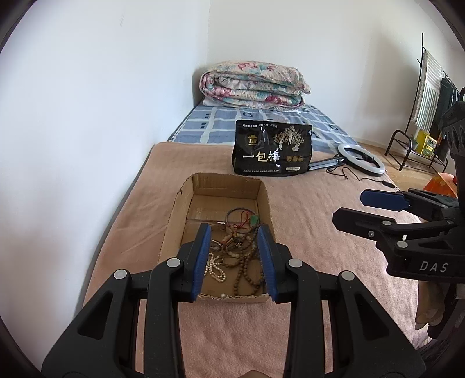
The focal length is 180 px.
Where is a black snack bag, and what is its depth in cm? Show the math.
Pixel: (271, 151)
Opposite edges: (271, 176), (273, 121)
Span in the image = sqrt((273 - 271)^2 + (176 - 121)^2) = 55 px
Real span ≈ 15.7 cm
Depth = focal length * real span / span in the image = 180 * 15.7 / 55 = 51.4 cm
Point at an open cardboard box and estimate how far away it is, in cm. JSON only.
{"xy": [175, 212], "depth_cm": 31.7}
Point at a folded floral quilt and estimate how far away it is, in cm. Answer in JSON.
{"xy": [252, 84], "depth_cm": 102.8}
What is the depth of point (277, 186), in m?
0.48
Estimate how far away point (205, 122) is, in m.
0.87
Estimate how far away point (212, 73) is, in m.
0.95
